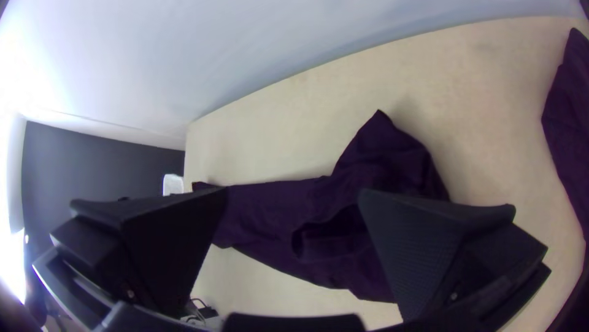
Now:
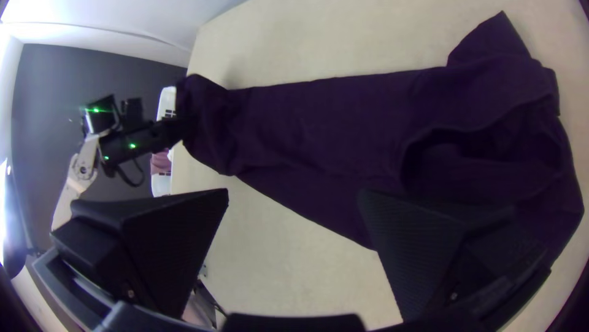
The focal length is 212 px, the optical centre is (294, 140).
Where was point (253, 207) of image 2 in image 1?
[248, 269]
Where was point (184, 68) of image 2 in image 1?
[181, 155]
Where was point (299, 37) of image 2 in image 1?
[257, 146]
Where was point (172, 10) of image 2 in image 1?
[162, 113]
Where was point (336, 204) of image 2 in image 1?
[296, 261]
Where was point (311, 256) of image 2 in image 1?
[290, 297]
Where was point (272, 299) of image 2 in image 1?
out of view
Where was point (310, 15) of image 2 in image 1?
[262, 127]
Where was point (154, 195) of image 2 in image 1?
hidden
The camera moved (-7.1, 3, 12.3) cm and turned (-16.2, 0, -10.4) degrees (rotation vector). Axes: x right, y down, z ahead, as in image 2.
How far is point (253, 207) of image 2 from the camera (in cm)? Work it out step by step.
In image 1: (248, 269)
Lens distortion: too large to triangulate
Depth ≈ 32.3 cm
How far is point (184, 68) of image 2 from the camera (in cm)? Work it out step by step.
In image 1: (181, 155)
Lens distortion: too large to triangulate
Depth ≈ 140.8 cm
